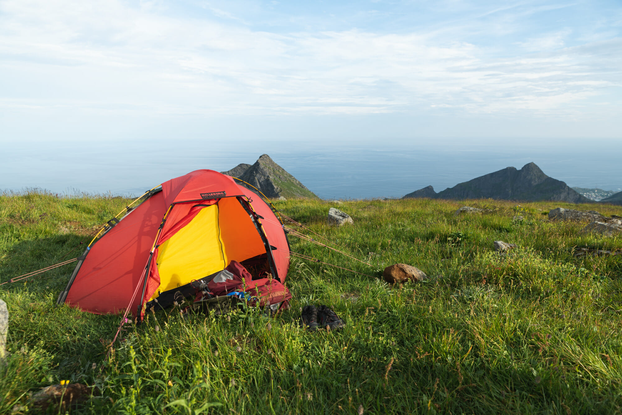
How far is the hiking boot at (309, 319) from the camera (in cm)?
410.9
